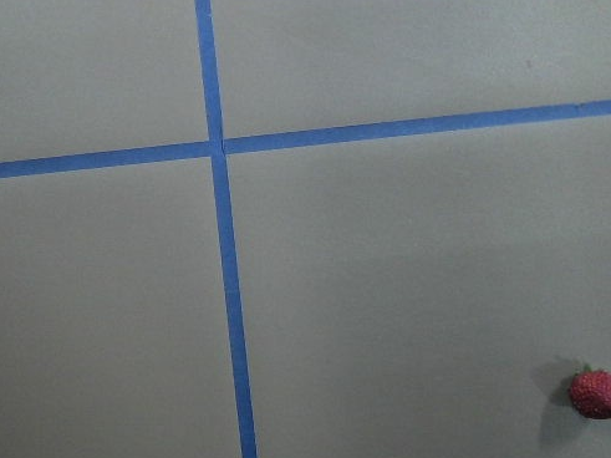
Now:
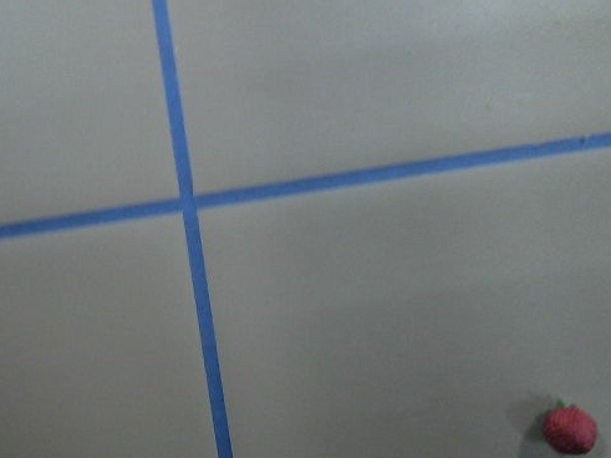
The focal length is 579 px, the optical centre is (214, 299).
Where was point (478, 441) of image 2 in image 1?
[502, 403]
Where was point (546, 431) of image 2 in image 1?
[573, 393]
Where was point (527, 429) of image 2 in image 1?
[552, 392]
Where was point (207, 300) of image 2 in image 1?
[232, 248]
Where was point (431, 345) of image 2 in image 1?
[459, 304]
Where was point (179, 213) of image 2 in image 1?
[207, 156]
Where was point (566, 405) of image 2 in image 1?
[594, 369]
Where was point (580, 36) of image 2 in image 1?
out of view
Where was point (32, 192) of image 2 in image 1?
[55, 127]
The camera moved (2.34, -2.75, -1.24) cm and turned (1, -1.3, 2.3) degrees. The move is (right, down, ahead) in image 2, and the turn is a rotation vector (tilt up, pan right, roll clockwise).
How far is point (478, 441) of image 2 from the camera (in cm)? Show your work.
In image 1: (502, 403)
Lens distortion: small
Without the rotation = (502, 403) rotated by (-1, 1.3, -2.3) degrees = (524, 403)
Shift in x = 524 - 478 = 46 px
Pixels from centre = 524 - 214 = 310 px
Depth = (focal length * move right - pixels from centre * move ahead) / shift = (579 * 2.34 - 310 * (-1.24)) / 46 = (1354.86 - (-384.4)) / 46 = 1739.26 / 46 = 37.8 cm
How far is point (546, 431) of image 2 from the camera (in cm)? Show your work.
In image 1: (573, 393)
Lens distortion: small
Without the rotation = (573, 393) rotated by (-1, 1.3, -2.3) degrees = (596, 390)
Shift in x = 596 - 546 = 50 px
Pixels from centre = 596 - 214 = 382 px
Depth = (focal length * move right - pixels from centre * move ahead) / shift = (579 * 2.34 - 382 * (-1.24)) / 50 = (1354.86 - (-473.68)) / 50 = 1828.54 / 50 = 36.6 cm
